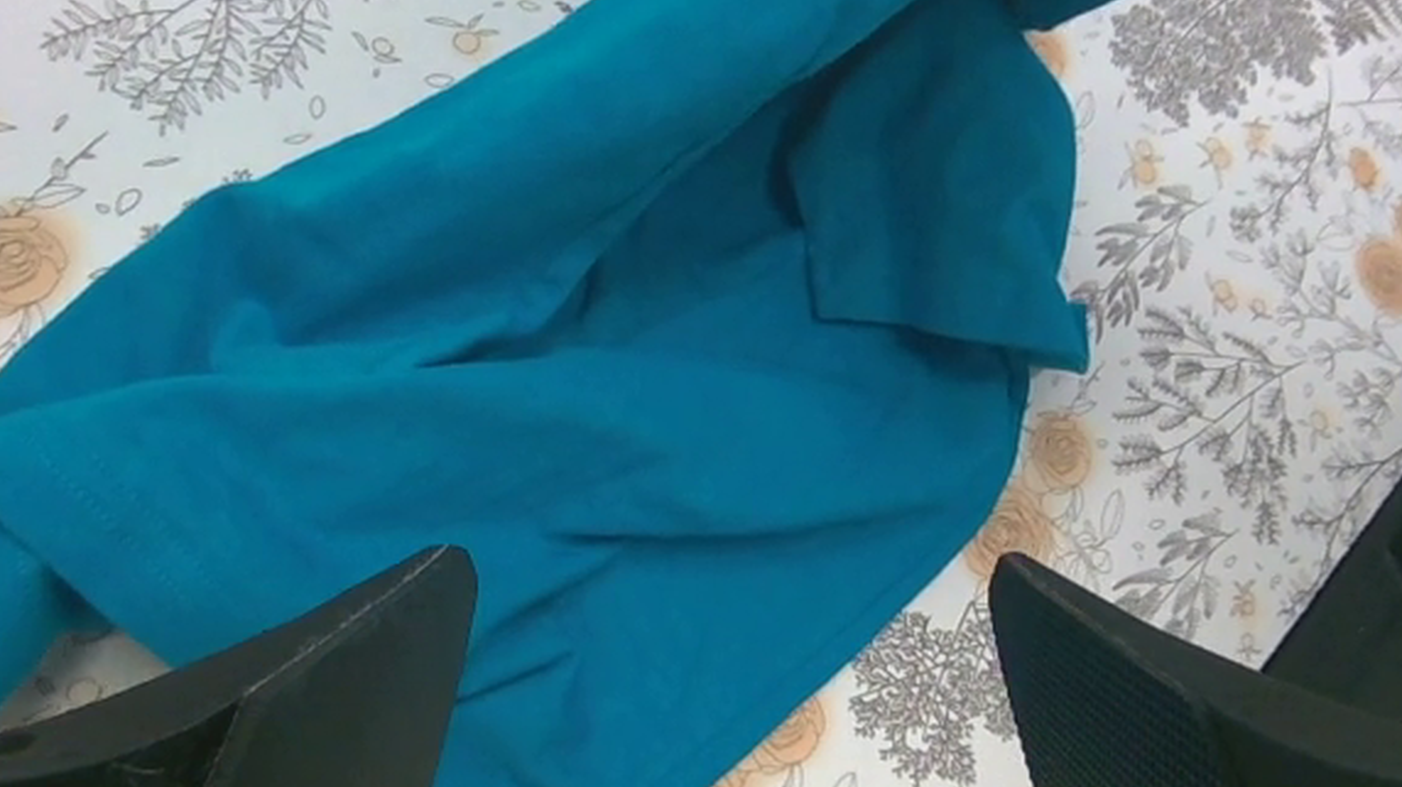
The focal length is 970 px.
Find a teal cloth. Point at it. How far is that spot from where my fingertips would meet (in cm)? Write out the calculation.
Where the fingertips would meet: pixel (724, 571), depth ≈ 14.9 cm
Teal cloth: pixel (667, 322), depth ≈ 30.9 cm
Forward = object depth − fingertip depth = 30.9 − 14.9 = 16.0 cm
Right of the fingertips ≈ -2.0 cm
Down from the fingertips ≈ -6.1 cm
Total distance = √(forward² + right² + down²) = √(16.0² + (-2.0)² + (-6.1)²) = 17.2 cm
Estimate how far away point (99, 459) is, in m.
0.204
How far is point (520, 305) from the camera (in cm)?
25.8
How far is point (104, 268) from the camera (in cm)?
25.7
